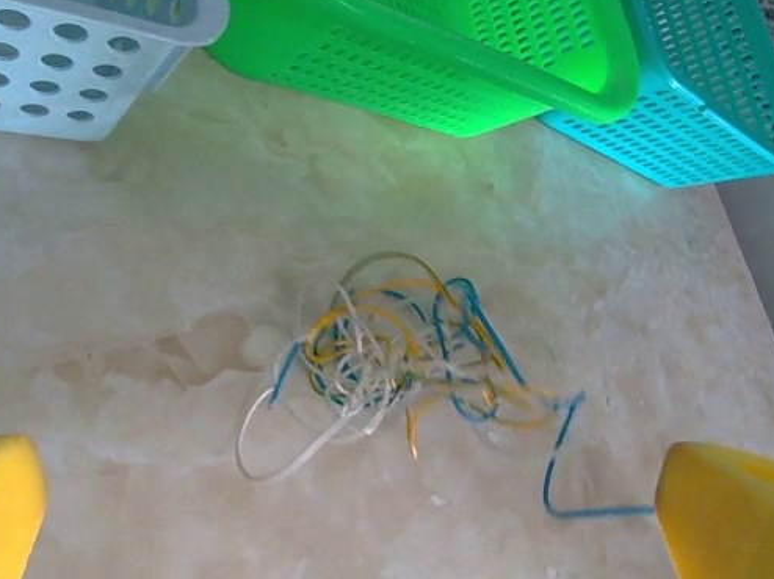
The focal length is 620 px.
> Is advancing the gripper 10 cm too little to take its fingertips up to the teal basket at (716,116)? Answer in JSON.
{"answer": true}
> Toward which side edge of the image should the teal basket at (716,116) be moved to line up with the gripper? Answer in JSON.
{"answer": "left"}
